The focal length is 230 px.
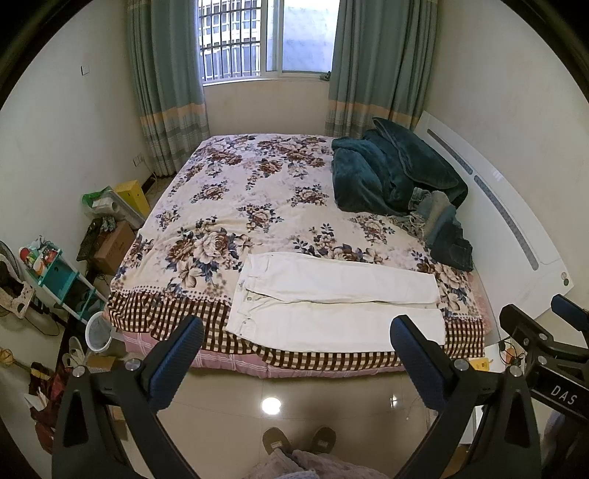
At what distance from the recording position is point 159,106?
1.56 m

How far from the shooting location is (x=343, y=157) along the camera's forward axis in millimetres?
1246

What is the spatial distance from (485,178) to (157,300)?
177.7cm

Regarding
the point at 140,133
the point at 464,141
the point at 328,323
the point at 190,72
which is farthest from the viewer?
the point at 140,133

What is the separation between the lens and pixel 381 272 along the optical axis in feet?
2.97

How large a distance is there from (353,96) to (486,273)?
5.479ft

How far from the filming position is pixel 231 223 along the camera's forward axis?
104.2 cm

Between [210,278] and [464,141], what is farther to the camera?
[464,141]

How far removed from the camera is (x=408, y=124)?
1680 millimetres

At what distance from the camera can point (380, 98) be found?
1.57 metres

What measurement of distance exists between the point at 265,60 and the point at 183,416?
2672 mm

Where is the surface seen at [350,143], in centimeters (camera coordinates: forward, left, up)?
(133.3, -34.4, 68.4)

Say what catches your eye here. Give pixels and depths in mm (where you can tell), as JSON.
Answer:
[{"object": "white headboard", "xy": [515, 228]}, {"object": "dark teal blanket", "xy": [390, 173], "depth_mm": 1085}, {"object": "floral cover", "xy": [258, 191], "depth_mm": 1209}, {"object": "bin", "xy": [98, 333]}]

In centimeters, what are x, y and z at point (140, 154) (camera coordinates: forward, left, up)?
(184.4, 170.8, 102.3)

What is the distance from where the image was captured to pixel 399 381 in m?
0.98

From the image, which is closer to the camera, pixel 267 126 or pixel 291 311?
pixel 291 311

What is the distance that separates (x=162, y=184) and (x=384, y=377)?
2.61 meters

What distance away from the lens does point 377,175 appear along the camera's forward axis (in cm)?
112.2
